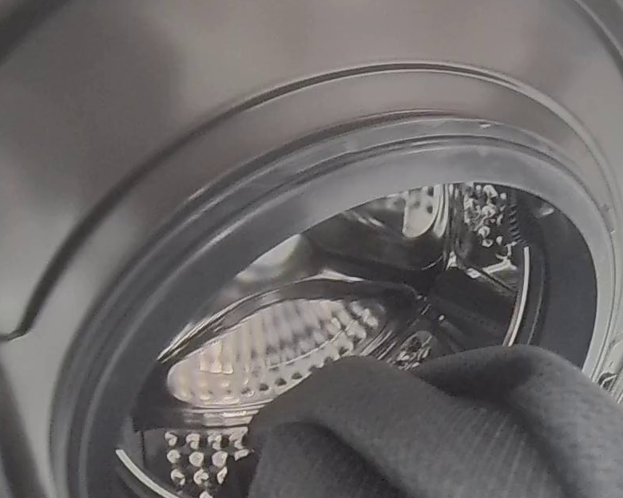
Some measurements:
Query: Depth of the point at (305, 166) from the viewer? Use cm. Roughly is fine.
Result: 12 cm
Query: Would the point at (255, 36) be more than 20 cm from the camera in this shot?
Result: No
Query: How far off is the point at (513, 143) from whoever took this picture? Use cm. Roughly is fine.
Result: 14 cm
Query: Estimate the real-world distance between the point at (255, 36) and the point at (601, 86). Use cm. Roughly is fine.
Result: 15 cm
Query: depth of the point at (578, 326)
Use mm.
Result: 236 mm
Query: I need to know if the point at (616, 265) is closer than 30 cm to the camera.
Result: Yes
